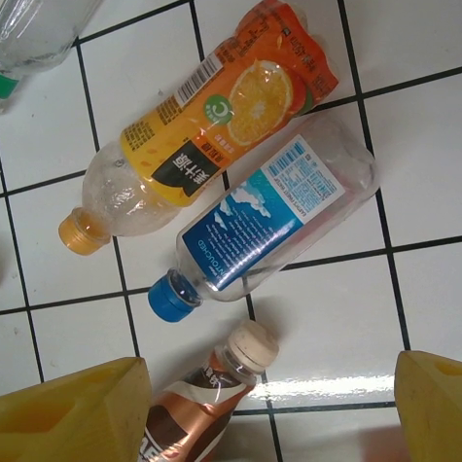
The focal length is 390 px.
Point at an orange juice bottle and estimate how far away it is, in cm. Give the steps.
Pixel: (208, 131)
Edge pixels: (162, 102), (219, 173)
Apparent span = sqrt((219 - 162)**2 + (173 - 102)**2) = 91 px
Real span ~ 5.3 cm
Depth = focal length * real span / apparent span = 390 * 5.3 / 91 = 22.7 cm
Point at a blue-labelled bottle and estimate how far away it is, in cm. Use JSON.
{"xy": [262, 214], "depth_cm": 20.7}
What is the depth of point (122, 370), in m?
0.080
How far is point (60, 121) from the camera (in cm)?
30.7
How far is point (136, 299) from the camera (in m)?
0.297
